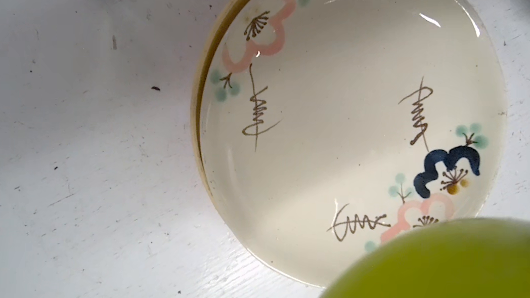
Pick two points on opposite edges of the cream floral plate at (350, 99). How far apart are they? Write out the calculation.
Actual size ≈ 19.8 cm
Opposite edges: (199, 171), (487, 34)
Size in the image = sqrt((487 - 199)^2 + (171 - 34)^2) = 319 px
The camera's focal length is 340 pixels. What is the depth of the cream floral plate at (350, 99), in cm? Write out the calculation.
Distance from the camera = focal length * actual size / size in the image = 340 * 19.8 / 319 = 21.1 cm
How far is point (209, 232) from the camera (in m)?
0.253
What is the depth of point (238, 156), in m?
0.219
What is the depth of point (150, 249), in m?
0.248
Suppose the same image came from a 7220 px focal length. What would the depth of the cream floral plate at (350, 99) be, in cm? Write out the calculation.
Distance from the camera = focal length * actual size / size in the image = 7220 * 19.8 / 319 = 448.1 cm
